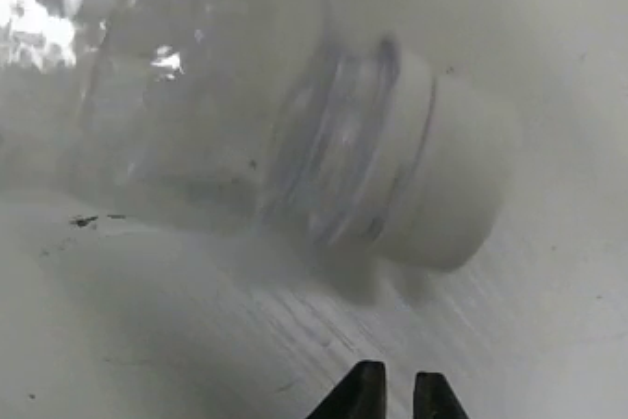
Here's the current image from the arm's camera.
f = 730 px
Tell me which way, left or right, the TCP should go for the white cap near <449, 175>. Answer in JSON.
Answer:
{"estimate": "right"}
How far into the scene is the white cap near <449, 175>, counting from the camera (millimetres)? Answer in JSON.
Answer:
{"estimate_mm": 149}
